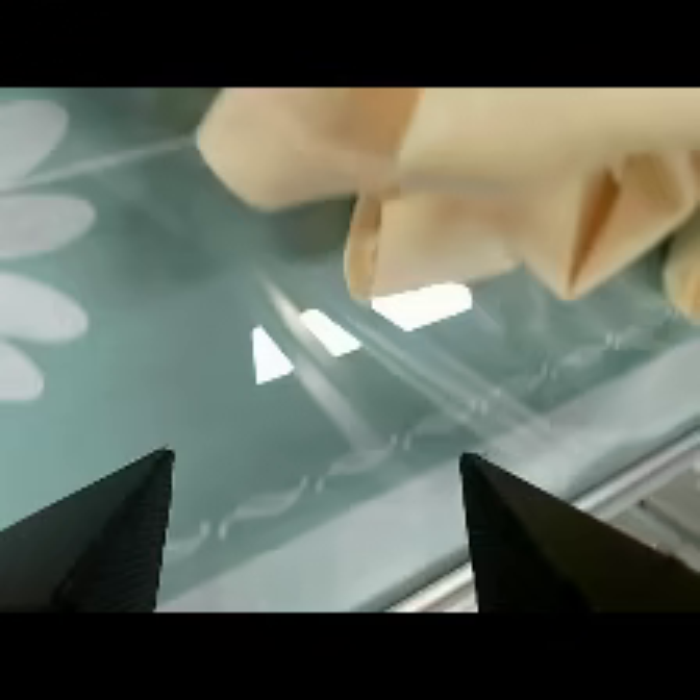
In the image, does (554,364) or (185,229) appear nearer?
(185,229)

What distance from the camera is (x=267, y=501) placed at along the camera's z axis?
238mm

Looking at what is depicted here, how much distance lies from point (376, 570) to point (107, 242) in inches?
6.60

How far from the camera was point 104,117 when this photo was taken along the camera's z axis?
0.163 meters

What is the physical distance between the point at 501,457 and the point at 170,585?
137mm

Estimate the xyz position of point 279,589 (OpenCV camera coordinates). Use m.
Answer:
(-0.016, 0.078, 0.258)

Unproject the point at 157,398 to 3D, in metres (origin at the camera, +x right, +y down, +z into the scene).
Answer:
(-0.045, 0.010, 0.200)

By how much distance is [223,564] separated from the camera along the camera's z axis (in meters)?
0.239

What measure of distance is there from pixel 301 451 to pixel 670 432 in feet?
0.696

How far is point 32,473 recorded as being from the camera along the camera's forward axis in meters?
0.190

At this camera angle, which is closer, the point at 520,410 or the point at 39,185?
the point at 39,185

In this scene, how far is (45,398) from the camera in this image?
0.183 meters

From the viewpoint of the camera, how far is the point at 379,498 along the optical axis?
26.7 cm

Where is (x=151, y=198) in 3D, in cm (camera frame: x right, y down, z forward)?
(-4.1, -3.8, 17.5)

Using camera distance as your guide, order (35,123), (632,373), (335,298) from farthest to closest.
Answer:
(632,373) → (335,298) → (35,123)

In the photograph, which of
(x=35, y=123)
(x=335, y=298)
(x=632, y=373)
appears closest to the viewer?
(x=35, y=123)

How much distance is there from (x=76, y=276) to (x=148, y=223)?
21mm

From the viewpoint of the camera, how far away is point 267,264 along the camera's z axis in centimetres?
20.0

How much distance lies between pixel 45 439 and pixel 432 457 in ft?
0.457

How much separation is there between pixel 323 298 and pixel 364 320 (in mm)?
18

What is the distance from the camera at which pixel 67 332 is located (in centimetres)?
17.9

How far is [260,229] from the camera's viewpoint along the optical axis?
195 mm

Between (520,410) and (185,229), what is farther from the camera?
(520,410)
